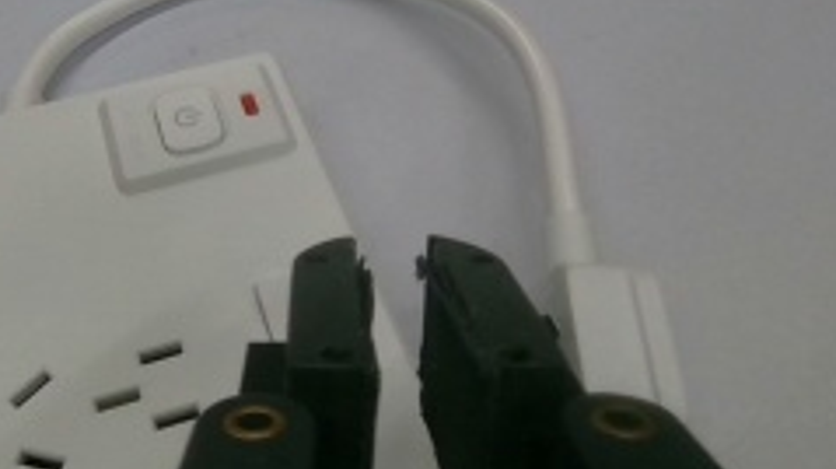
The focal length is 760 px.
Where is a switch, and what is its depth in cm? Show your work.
Pixel: (190, 124)
Endpoints: (159, 129), (216, 112)
Span in the image = sqrt((216 - 159)^2 + (129 - 112)^2) = 59 px
Physical span ≈ 1.3 cm
Depth = focal length * physical span / span in the image = 760 * 1.3 / 59 = 16.7 cm
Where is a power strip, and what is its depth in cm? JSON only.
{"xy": [117, 208], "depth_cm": 15.6}
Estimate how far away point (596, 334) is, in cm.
12.9
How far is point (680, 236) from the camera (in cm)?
18.1
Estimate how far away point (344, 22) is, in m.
0.223
